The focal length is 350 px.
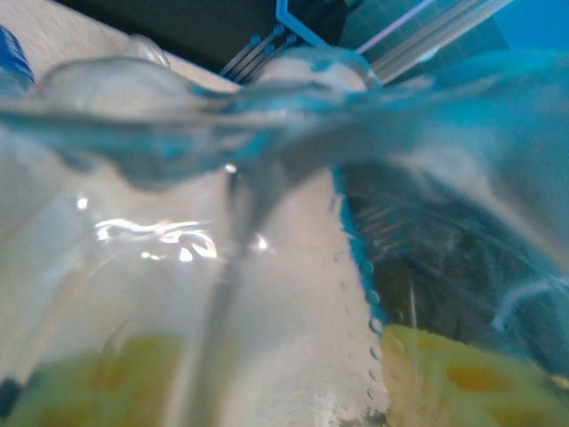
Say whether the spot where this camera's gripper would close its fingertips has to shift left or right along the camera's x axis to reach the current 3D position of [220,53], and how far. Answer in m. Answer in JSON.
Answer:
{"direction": "left", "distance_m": 0.111}

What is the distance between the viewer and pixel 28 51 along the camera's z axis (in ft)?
1.196

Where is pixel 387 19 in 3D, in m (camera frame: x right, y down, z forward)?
(0.188, -0.354, 0.626)

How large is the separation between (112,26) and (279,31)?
10.22 inches

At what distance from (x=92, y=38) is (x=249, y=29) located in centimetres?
23.8

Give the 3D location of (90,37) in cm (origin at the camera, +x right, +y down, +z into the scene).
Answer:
(-24.5, -22.1, 43.2)

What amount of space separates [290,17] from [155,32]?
215 millimetres

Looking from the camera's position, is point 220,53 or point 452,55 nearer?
point 220,53

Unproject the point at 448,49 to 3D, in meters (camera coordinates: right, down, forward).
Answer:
(0.322, -0.321, 0.672)

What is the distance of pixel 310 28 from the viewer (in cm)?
59.6

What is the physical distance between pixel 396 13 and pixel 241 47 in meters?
0.287

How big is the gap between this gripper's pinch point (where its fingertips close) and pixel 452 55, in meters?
0.751

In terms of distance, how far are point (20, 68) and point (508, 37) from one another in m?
0.744

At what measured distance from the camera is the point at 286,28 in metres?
0.581

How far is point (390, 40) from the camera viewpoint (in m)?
0.681

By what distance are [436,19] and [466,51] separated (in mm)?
85

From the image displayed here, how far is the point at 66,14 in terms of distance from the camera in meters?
0.419

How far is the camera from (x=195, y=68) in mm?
572

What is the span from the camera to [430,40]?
672 millimetres

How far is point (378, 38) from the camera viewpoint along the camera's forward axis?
669 millimetres

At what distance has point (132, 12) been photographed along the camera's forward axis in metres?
0.473
